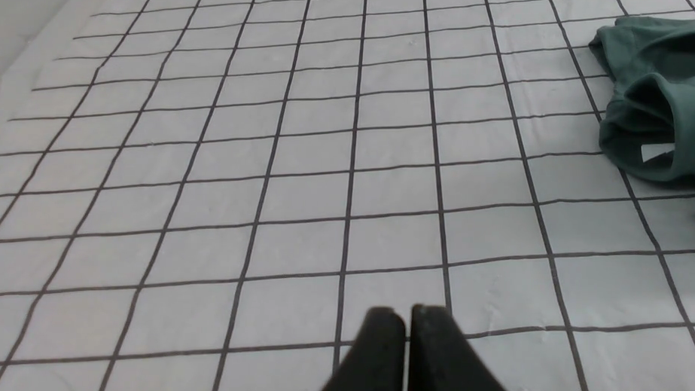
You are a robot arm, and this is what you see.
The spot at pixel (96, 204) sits 0.380 m from the camera.
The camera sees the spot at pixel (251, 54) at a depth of 0.499 m.
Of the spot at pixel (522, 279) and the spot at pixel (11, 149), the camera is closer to the spot at pixel (522, 279).
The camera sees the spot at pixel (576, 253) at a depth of 0.304 m.
